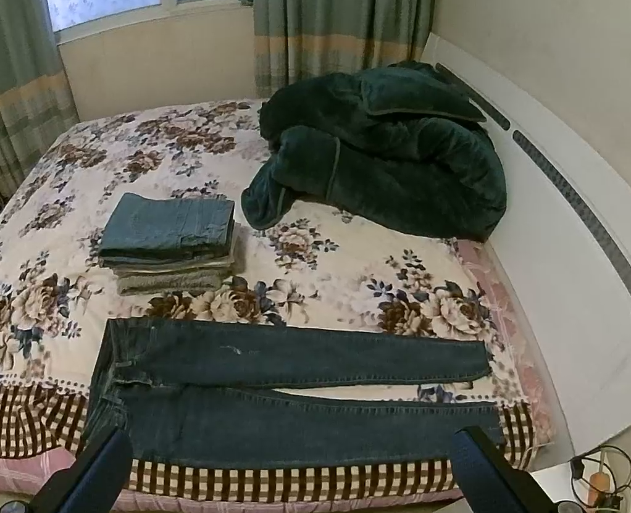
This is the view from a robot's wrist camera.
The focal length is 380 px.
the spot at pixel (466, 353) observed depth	838 millimetres.
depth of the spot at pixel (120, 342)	766 millimetres.
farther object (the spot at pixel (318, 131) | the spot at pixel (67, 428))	The spot at pixel (318, 131).
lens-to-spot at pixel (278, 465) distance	624 millimetres.
